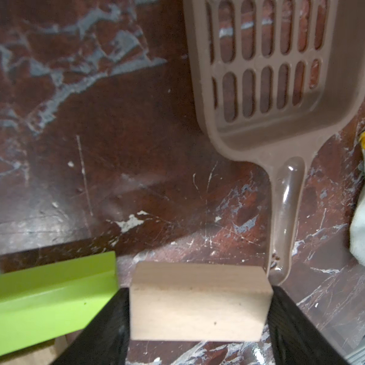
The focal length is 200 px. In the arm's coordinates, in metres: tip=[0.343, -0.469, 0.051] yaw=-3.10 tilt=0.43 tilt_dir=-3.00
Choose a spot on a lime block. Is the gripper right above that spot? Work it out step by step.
Lime block: pixel (30, 303)
Spot straight below the gripper: (199, 297)
Offset right in the image ≈ -0.068 m
Offset up in the image ≈ 0.008 m, after correcting for the viewing angle (in raw pixels, the point is below the landing spot)
Image right, in the arm's axes = (cos(yaw), sin(yaw)) = (cos(-3.10), sin(-3.10)) = (-0.999, -0.042)
Image up, in the arm's axes = (-sin(yaw), cos(yaw)) = (0.042, -0.999)
Move = offset right × image right + offset up × image up = -0.068 × (-0.999, -0.042) + 0.008 × (0.042, -0.999) = (0.068, -0.005) m
New position = tip + move = (0.343, -0.469) + (0.068, -0.005) = (0.411, -0.474) m
Length of the move = √(0.068² + (-0.005)²) = 0.068 m
Lined up (within 0.02 m)? 0.068 ≥ 0.02, so no
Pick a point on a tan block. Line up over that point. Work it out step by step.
Tan block: pixel (194, 284)
Spot straight below the gripper: (199, 297)
Offset right in the image ≈ -0.004 m
Offset up in the image ≈ 0.013 m
Image right, in the arm's axes = (cos(yaw), sin(yaw)) = (cos(-3.10), sin(-3.10)) = (-0.999, -0.042)
Image up, in the arm's axes = (-sin(yaw), cos(yaw)) = (0.042, -0.999)
Move = offset right × image right + offset up × image up = -0.004 × (-0.999, -0.042) + 0.013 × (0.042, -0.999) = (0.005, -0.013) m
New position = tip + move = (0.343, -0.469) + (0.005, -0.013) = (0.348, -0.482) m
Length of the move = √(0.005² + (-0.013)²) = 0.014 m
Lined up to begin with (within 0.02 m)? 0.014 < 0.02, so yes
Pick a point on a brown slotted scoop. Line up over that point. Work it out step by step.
Brown slotted scoop: pixel (273, 94)
Spot straight below the gripper: (199, 297)
Offset right in the image ≈ 0.056 m
Offset up in the image ≈ 0.079 m
Image right, in the arm's axes = (cos(yaw), sin(yaw)) = (cos(-3.10), sin(-3.10)) = (-0.999, -0.042)
Image up, in the arm's axes = (-sin(yaw), cos(yaw)) = (0.042, -0.999)
Move = offset right × image right + offset up × image up = 0.056 × (-0.999, -0.042) + 0.079 × (0.042, -0.999) = (-0.053, -0.081) m
New position = tip + move = (0.343, -0.469) + (-0.053, -0.081) = (0.290, -0.550) m
Length of the move = √((-0.053)² + (-0.081)²) = 0.097 m
Lined up to begin with (within 0.02 m)? 0.097 ≥ 0.02, so no
